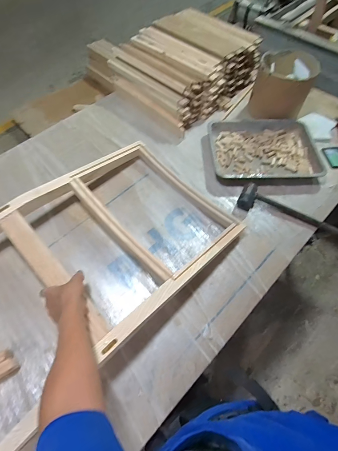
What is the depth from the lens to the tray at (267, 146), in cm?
97.0
